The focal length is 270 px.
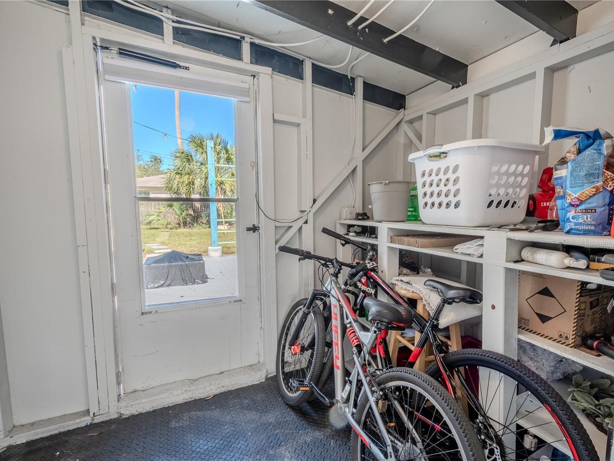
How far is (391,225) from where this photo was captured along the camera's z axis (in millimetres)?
1589

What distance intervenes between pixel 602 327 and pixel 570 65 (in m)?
1.30

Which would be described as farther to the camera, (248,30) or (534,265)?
(248,30)

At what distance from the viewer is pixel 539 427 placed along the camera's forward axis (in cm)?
97

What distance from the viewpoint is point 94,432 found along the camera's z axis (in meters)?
1.53

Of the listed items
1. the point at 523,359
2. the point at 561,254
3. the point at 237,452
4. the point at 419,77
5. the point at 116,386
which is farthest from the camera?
the point at 419,77

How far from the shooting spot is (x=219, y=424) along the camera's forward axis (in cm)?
157

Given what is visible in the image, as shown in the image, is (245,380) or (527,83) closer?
(527,83)

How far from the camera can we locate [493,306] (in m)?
1.03

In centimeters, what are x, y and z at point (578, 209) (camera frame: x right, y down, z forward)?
(93, -7, 85)

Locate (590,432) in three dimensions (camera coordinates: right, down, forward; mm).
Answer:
(1019, 724, 889)

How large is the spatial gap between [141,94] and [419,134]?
6.69 feet

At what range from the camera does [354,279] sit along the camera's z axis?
1.52 metres

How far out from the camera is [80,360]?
5.21 ft

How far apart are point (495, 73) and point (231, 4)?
157 cm

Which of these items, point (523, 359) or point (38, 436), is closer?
point (523, 359)

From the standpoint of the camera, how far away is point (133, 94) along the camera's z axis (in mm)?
1639

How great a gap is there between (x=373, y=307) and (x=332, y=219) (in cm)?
114

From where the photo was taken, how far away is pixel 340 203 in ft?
7.13

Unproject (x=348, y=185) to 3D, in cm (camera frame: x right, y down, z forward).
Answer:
(35, -37, 219)

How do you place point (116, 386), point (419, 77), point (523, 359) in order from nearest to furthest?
point (523, 359), point (116, 386), point (419, 77)

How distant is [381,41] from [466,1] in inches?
16.8

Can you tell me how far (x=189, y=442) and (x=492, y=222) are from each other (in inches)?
74.1
